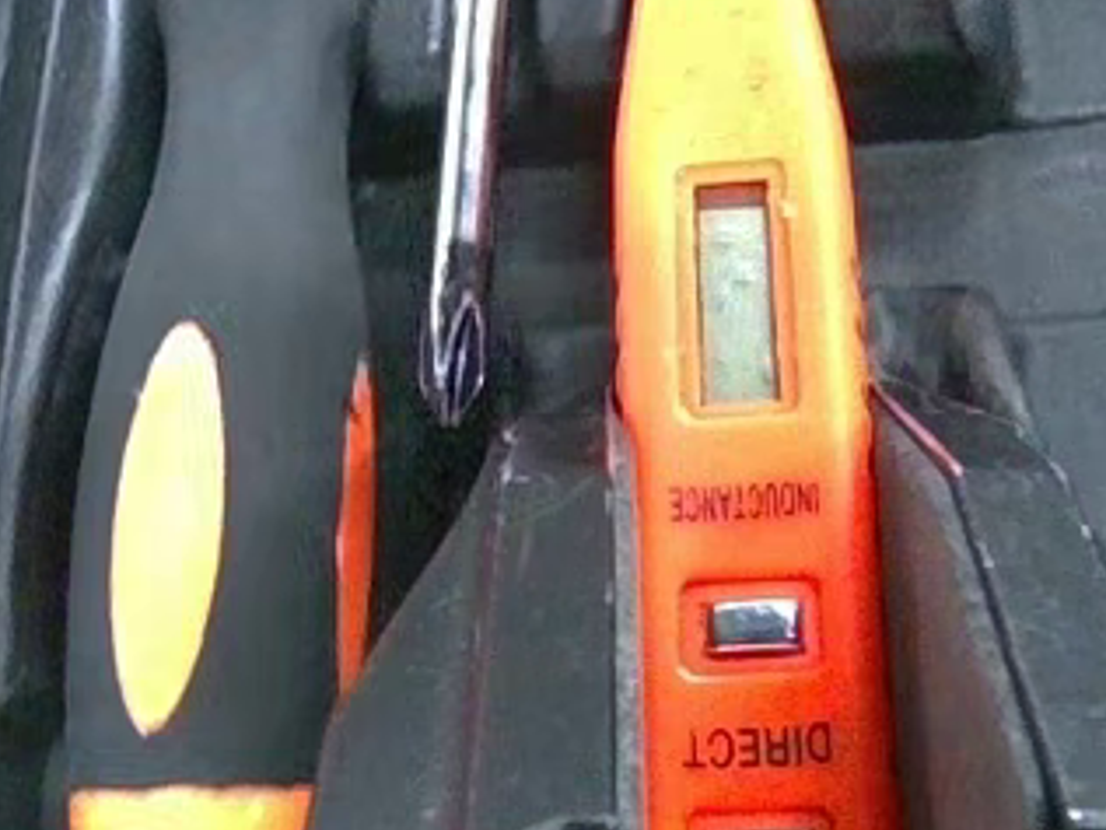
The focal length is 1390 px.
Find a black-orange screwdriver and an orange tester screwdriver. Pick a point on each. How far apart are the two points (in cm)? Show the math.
Black-orange screwdriver: pixel (215, 572), depth ~ 10.3 cm
Orange tester screwdriver: pixel (743, 320), depth ~ 8.9 cm
Difference in the image plane ~ 4.2 cm
Depth difference = 10.3 - 8.9 = 1.4 cm
Distance = sqrt(difference in the image plane**2 + depth difference**2) = sqrt(4.2**2 + 1.4**2) = 4.4 cm
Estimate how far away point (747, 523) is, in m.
0.09
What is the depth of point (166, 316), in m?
0.11
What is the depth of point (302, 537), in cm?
10.5
